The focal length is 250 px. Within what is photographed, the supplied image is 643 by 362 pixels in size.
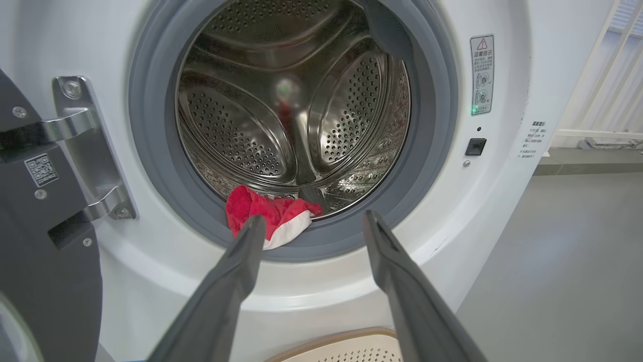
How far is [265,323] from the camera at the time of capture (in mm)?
359

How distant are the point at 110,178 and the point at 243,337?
291 mm

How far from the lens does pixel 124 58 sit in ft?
0.600

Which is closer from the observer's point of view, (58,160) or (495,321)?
(58,160)

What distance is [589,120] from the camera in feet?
3.757

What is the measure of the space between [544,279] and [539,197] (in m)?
0.508

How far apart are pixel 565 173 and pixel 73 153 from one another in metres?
1.656

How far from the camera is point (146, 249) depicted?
27.6cm

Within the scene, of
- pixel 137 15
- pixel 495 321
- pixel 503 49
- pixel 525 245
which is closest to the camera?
pixel 137 15

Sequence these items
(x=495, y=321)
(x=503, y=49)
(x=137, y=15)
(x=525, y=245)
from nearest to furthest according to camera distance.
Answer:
(x=137, y=15) → (x=503, y=49) → (x=495, y=321) → (x=525, y=245)

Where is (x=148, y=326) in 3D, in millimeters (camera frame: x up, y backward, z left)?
(-203, -323, 226)

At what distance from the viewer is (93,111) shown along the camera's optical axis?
0.195m

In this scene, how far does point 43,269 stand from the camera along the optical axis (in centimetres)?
16.8

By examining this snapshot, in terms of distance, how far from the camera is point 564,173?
3.677 ft

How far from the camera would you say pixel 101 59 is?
180 mm

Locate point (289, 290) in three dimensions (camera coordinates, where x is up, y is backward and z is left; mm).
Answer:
(-165, -351, 42)

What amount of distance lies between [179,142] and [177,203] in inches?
2.49

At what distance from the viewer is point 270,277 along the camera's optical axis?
33.6 cm

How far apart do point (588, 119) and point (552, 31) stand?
1456 mm

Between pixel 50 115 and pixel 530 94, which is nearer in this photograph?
pixel 50 115

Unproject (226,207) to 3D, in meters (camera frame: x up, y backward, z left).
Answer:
(-0.041, -0.304, 0.113)

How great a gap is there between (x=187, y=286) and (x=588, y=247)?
1.182 metres

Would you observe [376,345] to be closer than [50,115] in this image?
No
